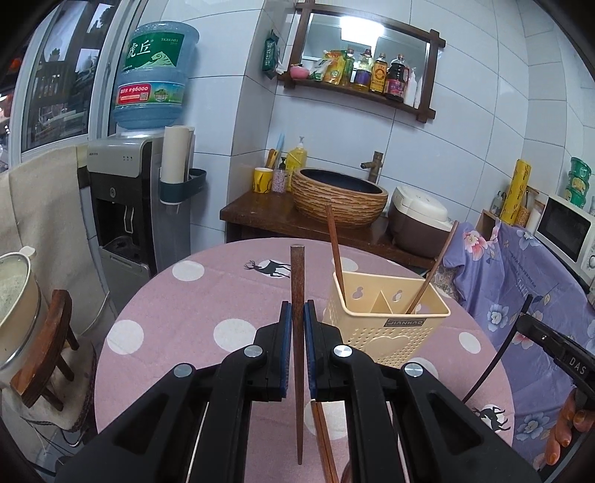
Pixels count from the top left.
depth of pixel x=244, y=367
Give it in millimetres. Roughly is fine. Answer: 65 mm
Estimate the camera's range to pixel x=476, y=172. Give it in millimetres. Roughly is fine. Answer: 927 mm
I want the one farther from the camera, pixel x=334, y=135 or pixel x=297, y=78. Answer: pixel x=334, y=135
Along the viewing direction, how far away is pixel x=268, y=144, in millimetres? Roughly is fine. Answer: 1069 mm
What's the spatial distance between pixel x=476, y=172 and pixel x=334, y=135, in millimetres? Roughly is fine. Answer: 827 mm
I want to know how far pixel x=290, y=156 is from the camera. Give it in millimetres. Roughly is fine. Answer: 1009 mm
